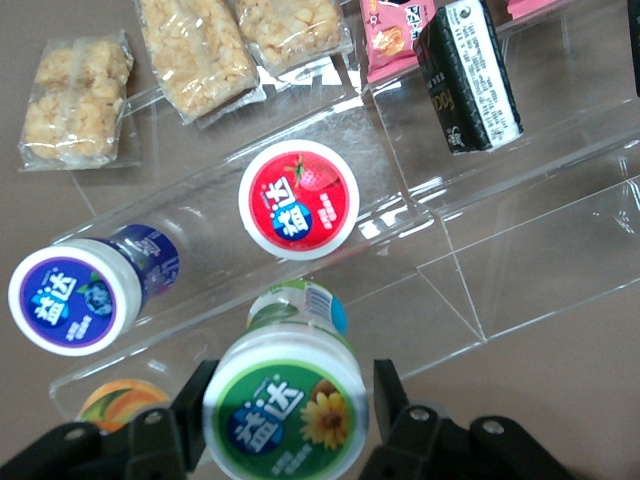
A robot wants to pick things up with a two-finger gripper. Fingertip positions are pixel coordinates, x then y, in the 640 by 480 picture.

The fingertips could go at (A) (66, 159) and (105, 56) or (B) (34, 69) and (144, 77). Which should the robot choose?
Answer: B

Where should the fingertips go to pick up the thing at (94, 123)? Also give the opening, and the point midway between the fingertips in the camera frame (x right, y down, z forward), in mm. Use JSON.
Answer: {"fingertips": [[30, 87], [138, 129]], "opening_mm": 89, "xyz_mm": [-191, -105, 305]}

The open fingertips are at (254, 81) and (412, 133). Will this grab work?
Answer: No

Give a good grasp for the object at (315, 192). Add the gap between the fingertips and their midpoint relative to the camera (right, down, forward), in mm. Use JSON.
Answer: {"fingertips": [[239, 156], [365, 239]], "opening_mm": 79, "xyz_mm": [-11, -22, 203]}

